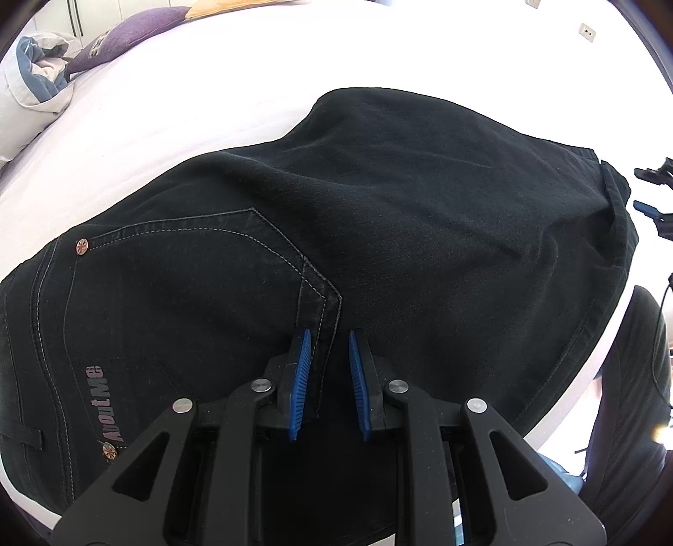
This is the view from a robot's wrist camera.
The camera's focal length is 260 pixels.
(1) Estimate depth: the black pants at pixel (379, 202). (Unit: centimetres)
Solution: 13.4 cm
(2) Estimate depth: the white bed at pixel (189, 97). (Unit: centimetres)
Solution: 19.0 cm
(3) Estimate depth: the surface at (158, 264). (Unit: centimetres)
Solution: 11.7 cm
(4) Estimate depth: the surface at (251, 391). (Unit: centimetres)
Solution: 7.3 cm
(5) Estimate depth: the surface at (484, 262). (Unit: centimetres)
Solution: 13.0 cm
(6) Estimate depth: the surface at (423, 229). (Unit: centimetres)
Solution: 13.0 cm
